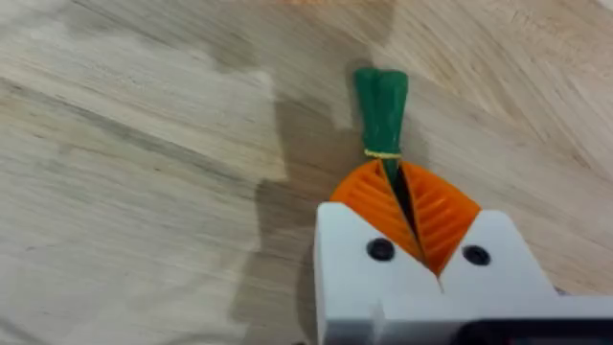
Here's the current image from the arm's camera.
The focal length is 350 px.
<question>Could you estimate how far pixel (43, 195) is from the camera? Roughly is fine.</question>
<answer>18 centimeters.</answer>
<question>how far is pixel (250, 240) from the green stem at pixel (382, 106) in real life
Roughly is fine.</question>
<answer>11 centimeters.</answer>
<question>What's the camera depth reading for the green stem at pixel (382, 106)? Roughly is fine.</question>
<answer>19 centimeters.</answer>
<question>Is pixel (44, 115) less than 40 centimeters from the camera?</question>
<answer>Yes.</answer>
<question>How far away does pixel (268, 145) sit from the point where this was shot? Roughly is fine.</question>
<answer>20 centimeters.</answer>
